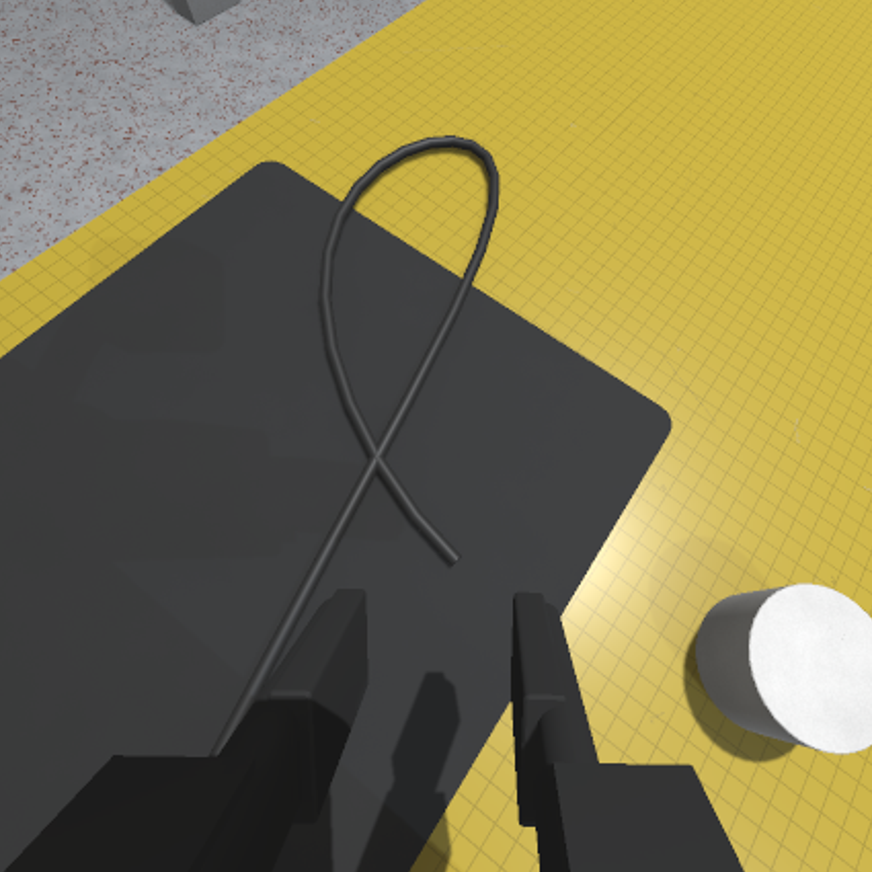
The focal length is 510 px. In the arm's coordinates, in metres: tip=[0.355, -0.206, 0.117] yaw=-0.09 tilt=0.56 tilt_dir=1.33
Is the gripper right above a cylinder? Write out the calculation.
Cylinder: pixel (799, 667)
Going straight down, the gripper lands at: (437, 641)
Gap right in the picture: about 0.118 m
Gap up in the picture: about -0.006 m
Picture right, in the arm's axes = (cos(yaw), sin(yaw)) = (cos(-0.09), sin(-0.09)) = (0.996, -0.090)
Picture up, in the arm's axes = (-sin(yaw), cos(yaw)) = (0.090, 0.996)
Move = gap right * picture right + gap up * picture up = 0.118 * (0.996, -0.090) + (-0.006) * (0.090, 0.996) = (0.117, -0.017) m
Target = tip + move = (0.355, -0.206) + (0.117, -0.017) = (0.472, -0.223) m
Length of the move = sqrt(0.117^2 + (-0.017)^2) = 0.118 m
Lined up (within 0.02 m)? 0.118 >= 0.02, so no
